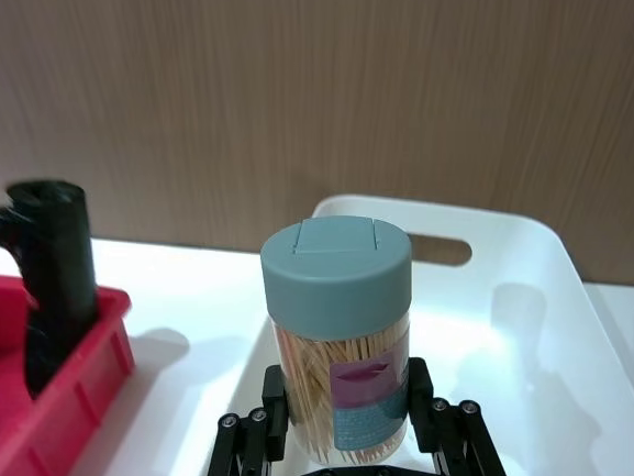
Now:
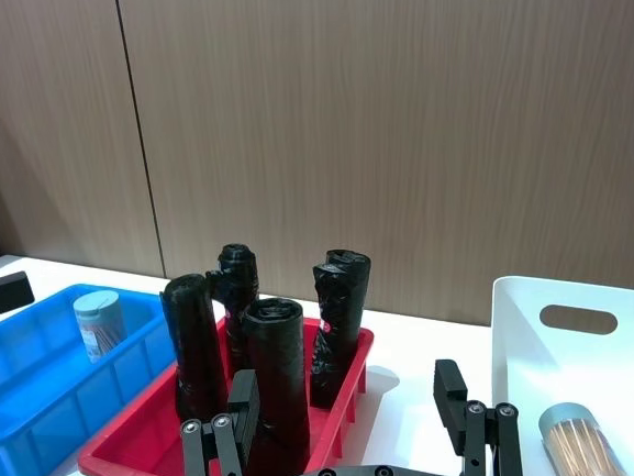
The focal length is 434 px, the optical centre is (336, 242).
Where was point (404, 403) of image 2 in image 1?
[188, 383]
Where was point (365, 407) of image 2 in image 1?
[127, 395]
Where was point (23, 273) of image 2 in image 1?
out of view
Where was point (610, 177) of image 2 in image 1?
[458, 58]
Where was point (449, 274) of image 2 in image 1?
[268, 194]
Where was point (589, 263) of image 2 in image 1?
[434, 175]
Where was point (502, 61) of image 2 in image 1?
out of view
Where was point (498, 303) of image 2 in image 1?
hidden
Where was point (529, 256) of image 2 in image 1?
[363, 168]
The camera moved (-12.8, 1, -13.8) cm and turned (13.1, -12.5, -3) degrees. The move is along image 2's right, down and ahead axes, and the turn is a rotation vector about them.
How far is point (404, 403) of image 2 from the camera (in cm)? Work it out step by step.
Match in image 1: (188, 383)
Lens distortion: small
Without the rotation = (188, 383) rotated by (-13.1, 12.5, 3) degrees = (268, 486)
Disparity in x = 268 − 404 = -136 px
Pixels from centre = 268 − 336 = -68 px
Depth = (focal length × move right − pixels from centre × move ahead) / disparity = (434 × (-12.8) − (-68) × (-13.8)) / (-136) = (-5555.2 − 938.4) / (-136) = -6493.6 / (-136) = 47.7 cm
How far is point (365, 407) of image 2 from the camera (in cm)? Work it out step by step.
Match in image 1: (127, 395)
Lens distortion: small
Without the rotation = (127, 395) rotated by (-13.1, 12.5, 3) degrees = (208, 490)
Disparity in x = 208 − 365 = -157 px
Pixels from centre = 208 − 336 = -128 px
Depth = (focal length × move right − pixels from centre × move ahead) / disparity = (434 × (-12.8) − (-128) × (-13.8)) / (-157) = (-5555.2 − 1766.4) / (-157) = -7321.6 / (-157) = 46.6 cm
